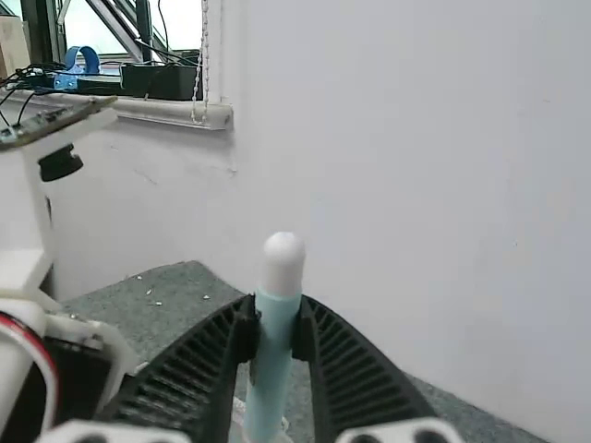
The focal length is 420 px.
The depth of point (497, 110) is 0.361 metres.
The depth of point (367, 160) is 0.460 metres.
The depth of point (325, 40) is 0.460 metres.
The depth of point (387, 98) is 0.427 metres.
